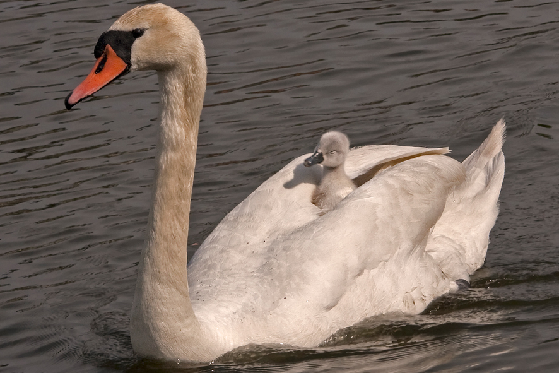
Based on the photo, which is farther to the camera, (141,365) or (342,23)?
(342,23)

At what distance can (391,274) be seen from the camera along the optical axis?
13934 mm

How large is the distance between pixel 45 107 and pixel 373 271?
356 inches

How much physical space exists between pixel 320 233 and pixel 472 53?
1061 centimetres

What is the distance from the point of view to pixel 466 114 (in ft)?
68.5

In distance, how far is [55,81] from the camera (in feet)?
76.1

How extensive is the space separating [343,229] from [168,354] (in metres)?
1.70

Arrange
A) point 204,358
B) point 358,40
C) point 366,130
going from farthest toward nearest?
point 358,40
point 366,130
point 204,358

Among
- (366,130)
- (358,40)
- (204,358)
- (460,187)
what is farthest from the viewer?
(358,40)

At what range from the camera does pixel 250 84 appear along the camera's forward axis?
896 inches

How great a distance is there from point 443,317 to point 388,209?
95cm

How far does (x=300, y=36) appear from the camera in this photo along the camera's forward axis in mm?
25064

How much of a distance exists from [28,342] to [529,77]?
972cm

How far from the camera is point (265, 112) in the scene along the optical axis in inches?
843

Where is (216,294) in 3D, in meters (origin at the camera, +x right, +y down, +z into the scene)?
(-0.44, 0.74, 13.19)

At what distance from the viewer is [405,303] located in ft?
46.4

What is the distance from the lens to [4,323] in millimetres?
14459

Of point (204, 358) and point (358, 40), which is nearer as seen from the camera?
point (204, 358)

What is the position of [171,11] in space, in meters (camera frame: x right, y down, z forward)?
(-0.64, -1.04, 11.44)

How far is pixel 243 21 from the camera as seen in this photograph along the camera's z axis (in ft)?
85.5

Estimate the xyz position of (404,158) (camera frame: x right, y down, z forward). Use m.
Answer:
(1.00, -0.23, 15.28)

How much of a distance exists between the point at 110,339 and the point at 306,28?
1222cm

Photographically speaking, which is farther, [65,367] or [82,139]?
[82,139]
